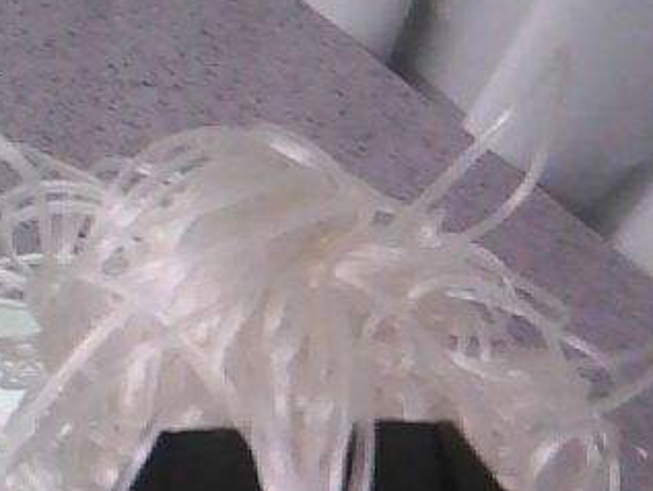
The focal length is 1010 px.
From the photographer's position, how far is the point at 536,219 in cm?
54.5

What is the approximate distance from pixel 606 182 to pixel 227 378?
1.588ft

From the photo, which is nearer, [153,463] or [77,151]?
[153,463]

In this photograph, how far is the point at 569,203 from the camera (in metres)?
0.577

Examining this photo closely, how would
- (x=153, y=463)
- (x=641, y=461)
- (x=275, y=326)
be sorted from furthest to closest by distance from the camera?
(x=641, y=461)
(x=275, y=326)
(x=153, y=463)

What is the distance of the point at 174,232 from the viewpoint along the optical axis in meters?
0.152

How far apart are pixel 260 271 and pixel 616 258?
43.4 cm

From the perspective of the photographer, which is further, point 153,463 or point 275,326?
point 275,326

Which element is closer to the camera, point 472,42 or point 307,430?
point 307,430

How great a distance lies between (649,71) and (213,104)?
0.221m

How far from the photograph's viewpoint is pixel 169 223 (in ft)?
0.508

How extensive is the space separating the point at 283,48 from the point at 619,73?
180 millimetres

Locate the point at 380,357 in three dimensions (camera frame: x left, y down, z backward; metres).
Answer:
(-0.007, 0.015, -0.138)

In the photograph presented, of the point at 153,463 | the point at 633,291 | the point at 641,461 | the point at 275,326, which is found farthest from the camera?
the point at 633,291

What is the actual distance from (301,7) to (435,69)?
87 millimetres

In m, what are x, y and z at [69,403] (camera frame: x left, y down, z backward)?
(0.041, 0.025, -0.161)

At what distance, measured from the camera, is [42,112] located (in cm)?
48.7

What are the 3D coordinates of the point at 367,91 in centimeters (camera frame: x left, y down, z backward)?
(-2.3, -8.6, -56.7)

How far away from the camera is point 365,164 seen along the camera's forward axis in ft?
1.745

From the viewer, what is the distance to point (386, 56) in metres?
0.608

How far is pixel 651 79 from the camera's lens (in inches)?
20.50

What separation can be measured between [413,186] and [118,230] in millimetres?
371

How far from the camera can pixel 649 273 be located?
0.552 m
